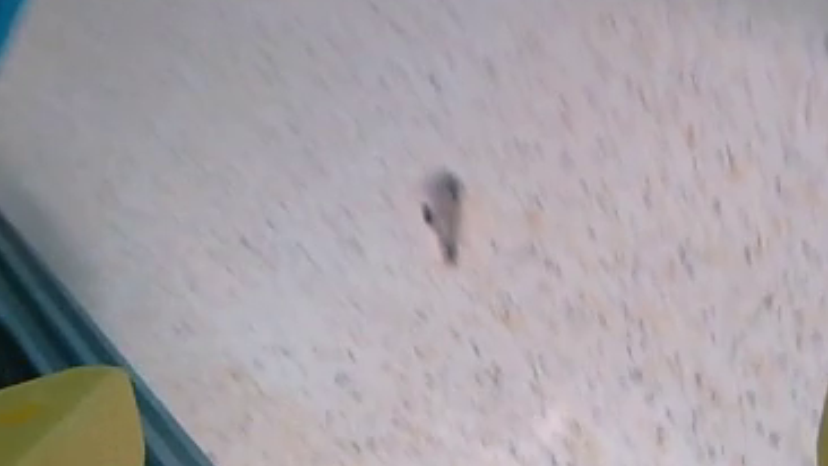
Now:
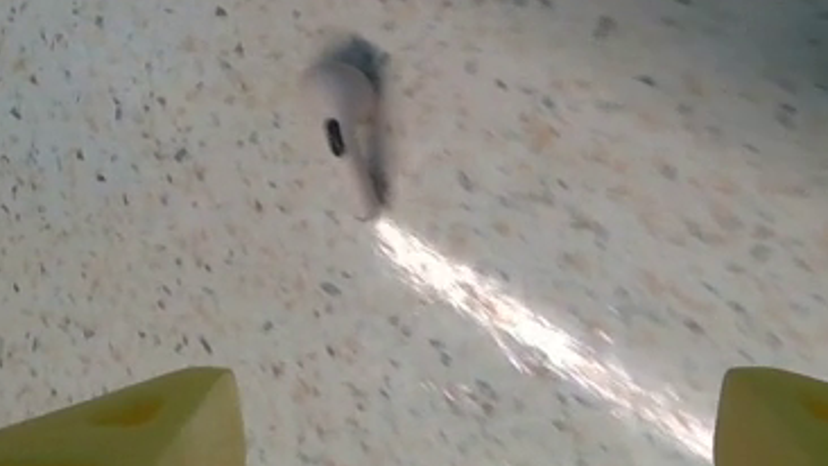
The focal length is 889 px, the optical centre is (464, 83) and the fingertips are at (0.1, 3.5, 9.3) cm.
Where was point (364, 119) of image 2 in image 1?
[446, 215]
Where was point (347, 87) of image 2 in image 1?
[437, 192]
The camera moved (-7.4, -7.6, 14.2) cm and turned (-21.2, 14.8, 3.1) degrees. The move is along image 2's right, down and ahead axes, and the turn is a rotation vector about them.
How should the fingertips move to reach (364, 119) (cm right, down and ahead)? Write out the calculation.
In image 1: (446, 215)
Lens distortion: small
Corrected for the turn = (446, 215) rotated by (21.2, -14.8, -3.1) degrees = (204, -114)
Shift in y = -114 - 119 = -233 px
Pixels from centre = -114 - 83 = -197 px
Depth = (focal length · move down - pixels from centre · move ahead) / shift = (889 · (-7.6) - (-197) · 14.2) / (-233) = (-6756.4 - (-2797.4)) / (-233) = -3959 / (-233) = 17.0 cm
Right of the camera = (x - centre x) · depth / focal length = (364 - 464) · 17.0 / 889 = -1.9 cm
Down from the camera = (y - centre y) · depth / focal length = (119 - 83) · 17.0 / 889 = 0.7 cm
Offset = (right, down, depth) - fingertips = (-1.9, 0.7, 17.0) - (0.1, 3.5, 9.3) = (-2.0, -2.8, 7.7) cm
Would closing now pinch that exact spot? no
